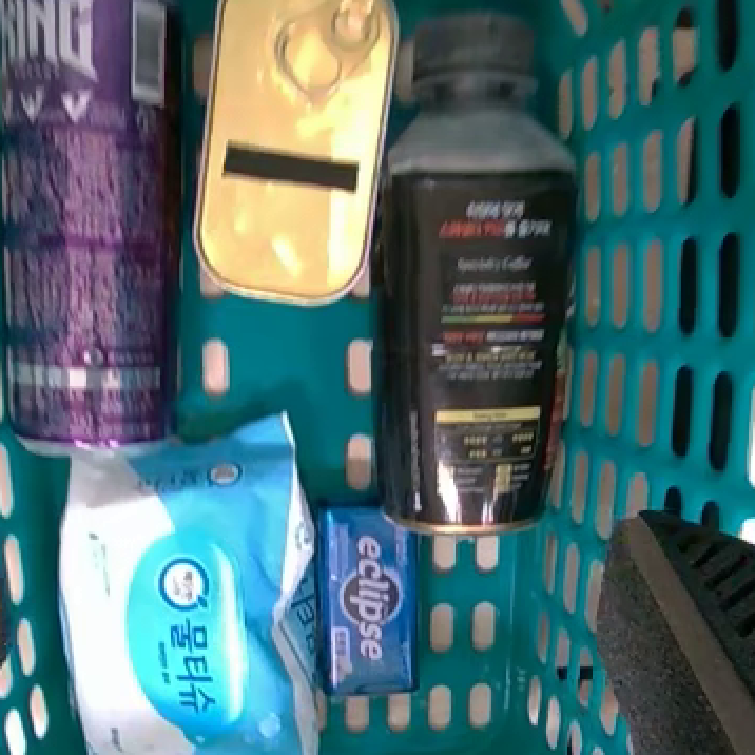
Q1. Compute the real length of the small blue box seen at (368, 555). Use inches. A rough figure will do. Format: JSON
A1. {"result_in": 3}

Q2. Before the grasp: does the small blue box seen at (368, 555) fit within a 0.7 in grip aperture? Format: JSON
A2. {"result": false}

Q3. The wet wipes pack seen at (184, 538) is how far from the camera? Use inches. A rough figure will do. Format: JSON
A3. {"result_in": 11}

